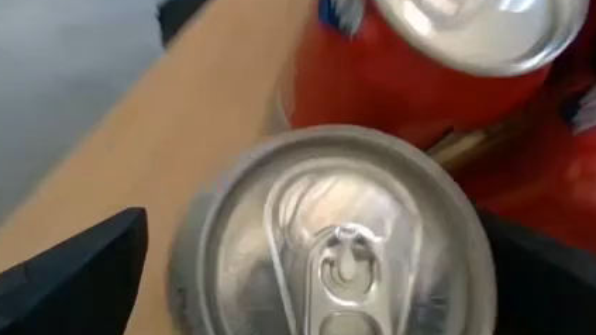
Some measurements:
Down or up in the picture: which way must the red can at x=441, y=23 go to end up at the tan can at x=333, y=266?
down

If you use the red can at x=441, y=23 as a reference, is the tan can at x=333, y=266 on the left or the right in the photo?
left

